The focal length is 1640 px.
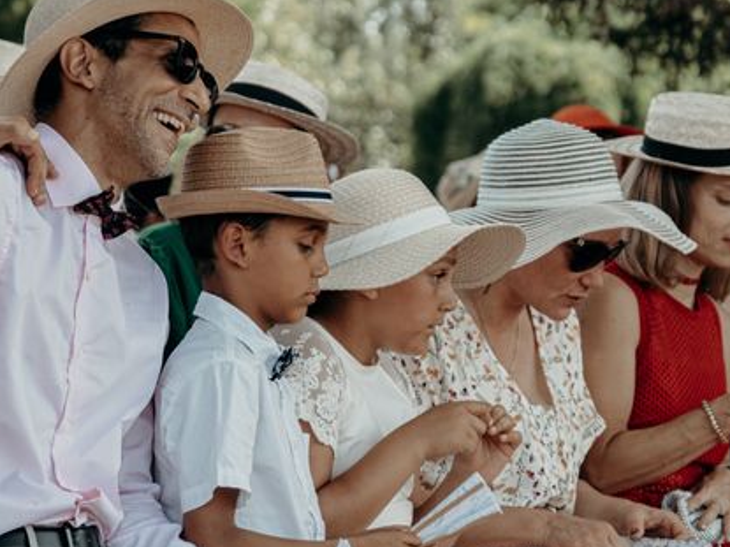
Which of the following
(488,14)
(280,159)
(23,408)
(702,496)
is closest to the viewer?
(23,408)

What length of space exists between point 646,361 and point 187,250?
1.62 metres

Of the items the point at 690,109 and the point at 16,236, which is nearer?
the point at 16,236

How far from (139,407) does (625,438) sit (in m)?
1.89

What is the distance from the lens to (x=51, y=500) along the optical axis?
10.6 feet

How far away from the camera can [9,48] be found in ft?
19.4

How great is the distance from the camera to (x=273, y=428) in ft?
11.5

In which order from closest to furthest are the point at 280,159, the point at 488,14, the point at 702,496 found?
the point at 280,159
the point at 702,496
the point at 488,14

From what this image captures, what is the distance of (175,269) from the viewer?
419 centimetres

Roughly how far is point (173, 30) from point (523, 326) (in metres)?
1.53

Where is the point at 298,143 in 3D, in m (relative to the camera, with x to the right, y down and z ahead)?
(-0.16, -0.31, 3.92)

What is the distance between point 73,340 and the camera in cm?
330

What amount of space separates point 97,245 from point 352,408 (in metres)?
0.81

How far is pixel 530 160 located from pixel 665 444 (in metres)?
0.93

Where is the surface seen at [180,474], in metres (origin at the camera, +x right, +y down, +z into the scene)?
(-0.39, 0.42, 3.46)

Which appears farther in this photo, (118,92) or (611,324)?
(611,324)

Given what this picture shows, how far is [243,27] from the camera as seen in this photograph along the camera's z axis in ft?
12.8

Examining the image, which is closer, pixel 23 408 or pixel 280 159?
pixel 23 408

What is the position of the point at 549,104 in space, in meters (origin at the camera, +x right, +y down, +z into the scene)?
(2.19, -2.00, 19.34)

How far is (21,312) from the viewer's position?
3.22m

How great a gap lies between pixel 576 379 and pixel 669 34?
4.58m

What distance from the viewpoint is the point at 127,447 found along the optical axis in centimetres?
357

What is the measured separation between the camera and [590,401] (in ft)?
15.7
